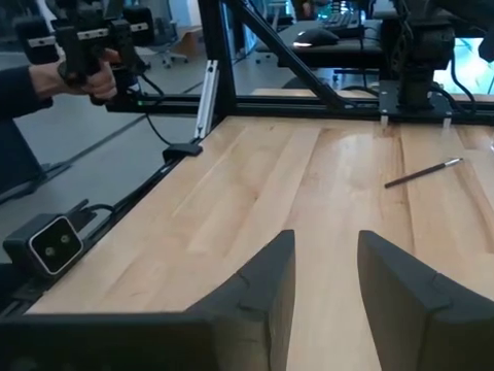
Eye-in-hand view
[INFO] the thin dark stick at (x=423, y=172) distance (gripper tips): 15.1 in.
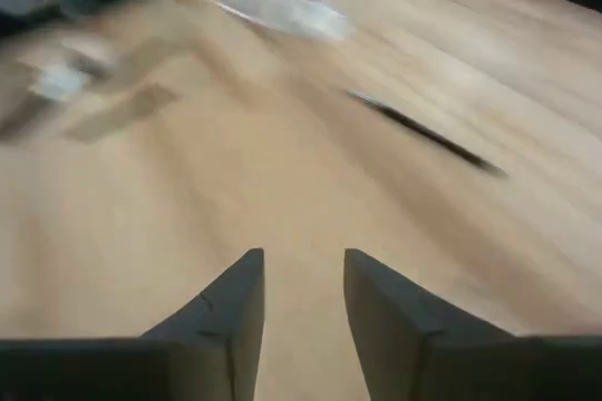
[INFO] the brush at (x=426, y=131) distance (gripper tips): 8.3 in.
